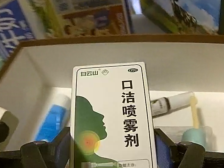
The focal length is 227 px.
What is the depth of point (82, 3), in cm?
36.9
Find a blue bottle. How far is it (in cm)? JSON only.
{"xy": [52, 124], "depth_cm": 34.8}
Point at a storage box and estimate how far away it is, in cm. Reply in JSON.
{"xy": [128, 40], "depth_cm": 31.2}
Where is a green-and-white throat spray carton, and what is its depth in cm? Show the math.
Pixel: (113, 127)
Endpoints: (70, 130), (153, 130)
Size in pixels = 153 - 70 = 83 px
Actual size: about 4.9 cm
Depth = focal length * actual size / size in pixels = 227 * 4.9 / 83 = 13.4 cm
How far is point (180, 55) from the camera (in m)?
0.31
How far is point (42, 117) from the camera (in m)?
0.39
